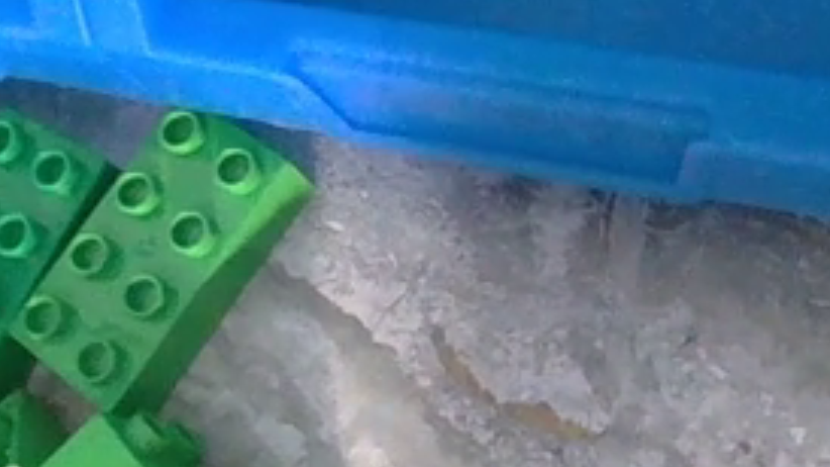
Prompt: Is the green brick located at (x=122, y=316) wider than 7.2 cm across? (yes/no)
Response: No.

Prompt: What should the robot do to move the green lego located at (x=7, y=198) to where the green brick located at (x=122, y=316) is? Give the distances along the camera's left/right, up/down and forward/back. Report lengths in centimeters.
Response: Right by 3 cm, down by 2 cm and back by 2 cm.

